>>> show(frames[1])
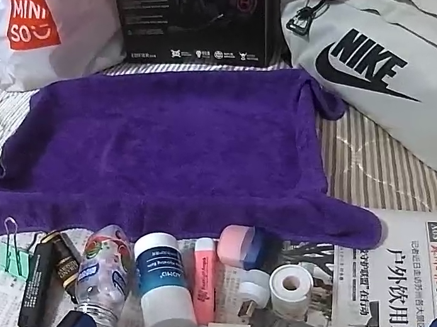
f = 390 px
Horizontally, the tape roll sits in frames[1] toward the right.
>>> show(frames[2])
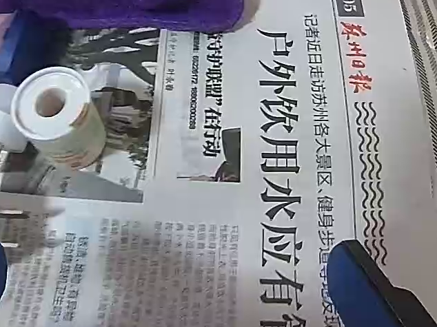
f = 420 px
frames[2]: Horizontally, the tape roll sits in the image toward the left.
